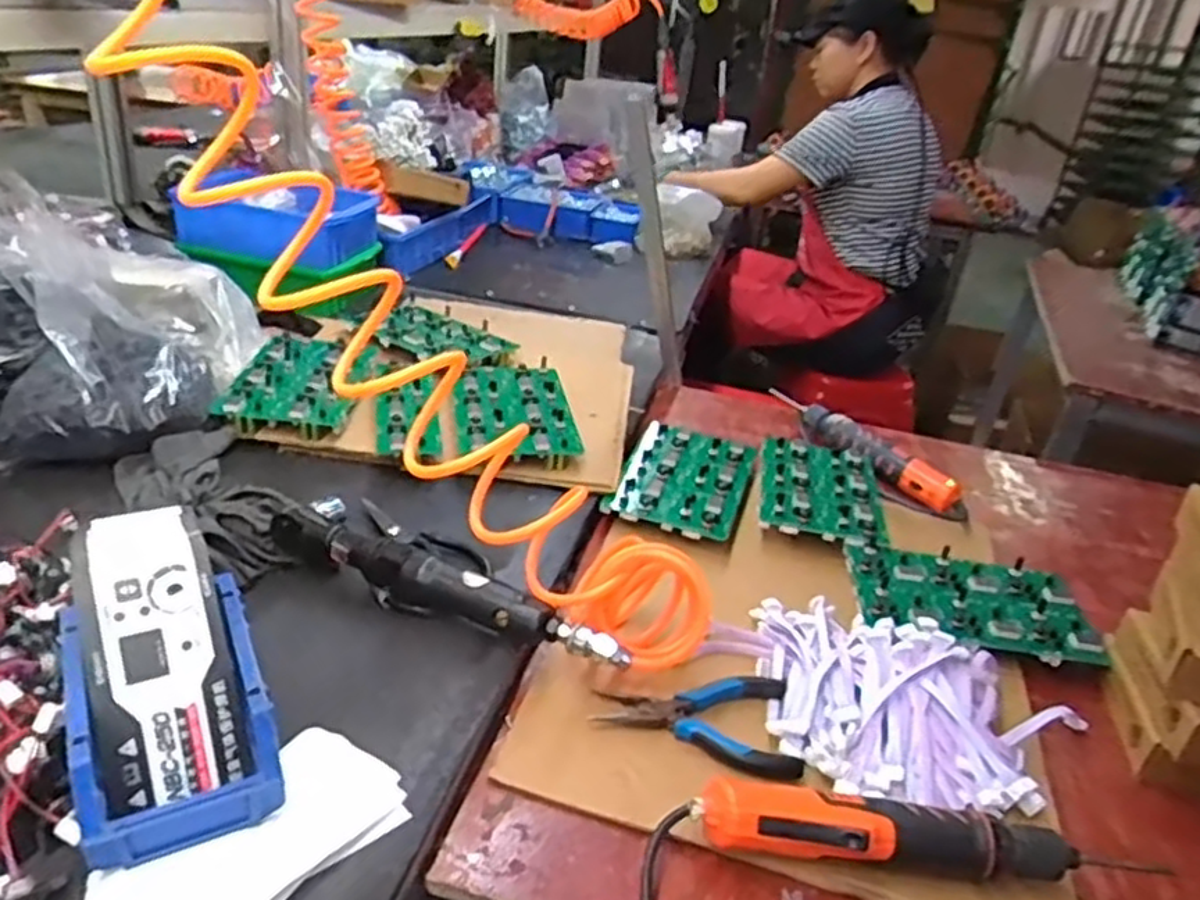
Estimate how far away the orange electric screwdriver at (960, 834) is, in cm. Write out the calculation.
Opposite edges: (699, 810), (1167, 870)
Real size across the line of sight ≈ 29.9 cm
Apparent size = √((1167 − 699)² + (870 − 810)²) = 472 px
Focal length ≈ 840 px
Depth = focal length × real size ÷ apparent size = 840 × 29.9 ÷ 472 = 53.2 cm
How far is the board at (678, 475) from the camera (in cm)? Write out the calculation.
Opposite edges: (624, 465), (745, 499)
Real size across the line of sight ≈ 13.6 cm
Apparent size = √((745 − 624)² + (499 − 465)²) = 126 px
Depth = focal length × real size ÷ apparent size = 840 × 13.6 ÷ 126 = 90.7 cm
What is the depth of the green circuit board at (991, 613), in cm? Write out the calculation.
Opposite edges: (849, 574), (1100, 635)
Real size across the line of sight ≈ 24.1 cm
Apparent size = √((1100 − 849)² + (635 − 574)²) = 258 px
Depth = focal length × real size ÷ apparent size = 840 × 24.1 ÷ 258 = 78.5 cm
